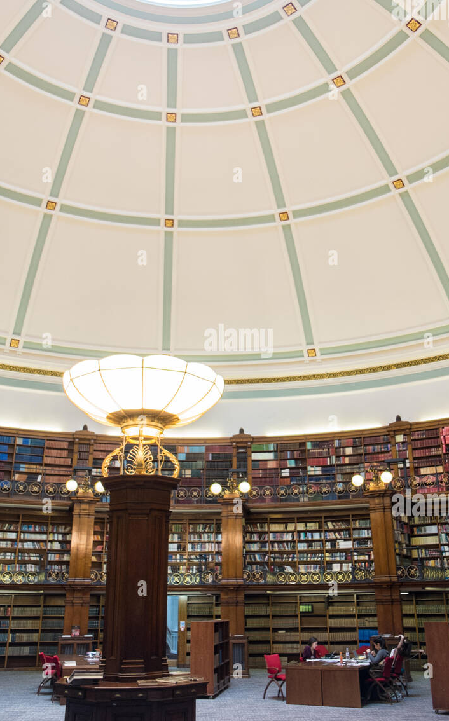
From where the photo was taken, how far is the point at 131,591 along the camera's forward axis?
16.1ft

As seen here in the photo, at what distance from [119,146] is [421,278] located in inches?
288

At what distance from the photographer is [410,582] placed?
1190 centimetres

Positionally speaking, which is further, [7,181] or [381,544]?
[7,181]

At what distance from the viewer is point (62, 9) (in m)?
12.5

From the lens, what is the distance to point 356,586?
12.5 metres

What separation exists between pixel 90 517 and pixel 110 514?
27.1 feet

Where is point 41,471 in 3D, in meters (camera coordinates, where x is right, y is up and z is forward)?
(-4.02, -2.44, 14.23)

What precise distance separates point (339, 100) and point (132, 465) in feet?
35.1

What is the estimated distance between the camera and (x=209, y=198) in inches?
594

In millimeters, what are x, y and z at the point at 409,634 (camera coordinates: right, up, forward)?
(3596, -5341, 12405)

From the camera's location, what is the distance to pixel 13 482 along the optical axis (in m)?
13.5

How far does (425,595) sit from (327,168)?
30.3ft

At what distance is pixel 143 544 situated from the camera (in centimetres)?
509

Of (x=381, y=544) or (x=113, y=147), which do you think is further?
(x=113, y=147)

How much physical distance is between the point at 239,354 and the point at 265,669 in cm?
707

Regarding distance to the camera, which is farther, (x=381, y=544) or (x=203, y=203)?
(x=203, y=203)

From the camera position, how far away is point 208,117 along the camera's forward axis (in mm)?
14088

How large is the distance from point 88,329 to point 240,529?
6.08 metres

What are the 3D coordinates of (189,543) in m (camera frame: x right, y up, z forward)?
(-0.75, -4.00, 14.03)

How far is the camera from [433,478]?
43.2ft
